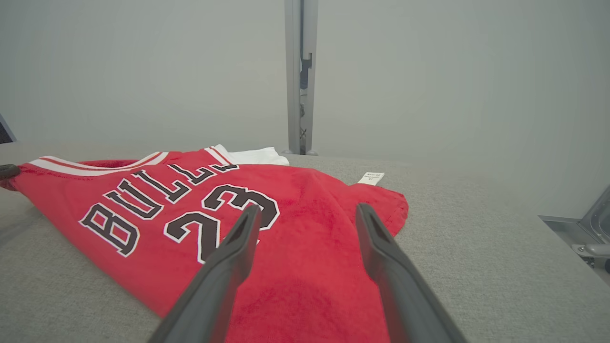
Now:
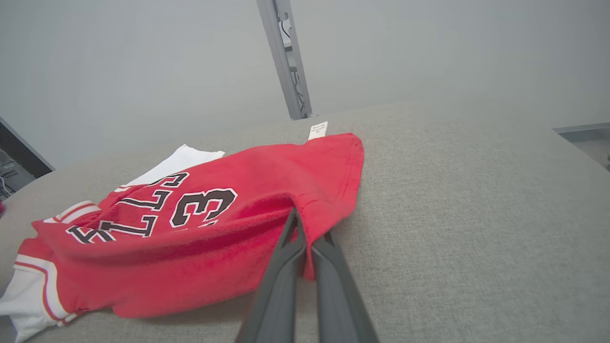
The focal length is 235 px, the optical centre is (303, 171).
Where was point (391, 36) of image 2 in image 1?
[400, 99]
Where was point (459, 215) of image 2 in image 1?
[472, 298]
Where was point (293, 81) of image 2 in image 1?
[299, 114]
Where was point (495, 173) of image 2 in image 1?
[502, 258]
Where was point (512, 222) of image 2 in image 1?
[523, 316]
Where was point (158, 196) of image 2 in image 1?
moved
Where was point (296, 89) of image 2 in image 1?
[300, 123]
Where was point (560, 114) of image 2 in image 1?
[535, 202]
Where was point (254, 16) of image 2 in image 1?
[279, 47]
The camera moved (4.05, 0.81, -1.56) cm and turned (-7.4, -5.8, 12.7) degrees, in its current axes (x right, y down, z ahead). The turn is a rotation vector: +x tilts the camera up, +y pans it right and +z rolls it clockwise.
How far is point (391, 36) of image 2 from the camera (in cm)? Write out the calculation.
Match in image 1: (400, 99)
Lens distortion: small
With the camera's turn undone = (400, 99) rotated by (7.4, 5.8, -12.7) degrees = (411, 35)
Shift in x = 411 - 391 = 20 px
Pixels from centre = 411 - 303 = 108 px
Depth = (focal length * move right - pixels from centre * move ahead) / shift = (235 * 4.05 - 108 * (-1.56)) / 20 = (951.75 - (-168.48)) / 20 = 1120.23 / 20 = 56.0 cm
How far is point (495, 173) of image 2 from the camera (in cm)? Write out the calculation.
Match in image 1: (502, 258)
Lens distortion: too large to triangulate
Estimated depth ≈ 22.2 cm
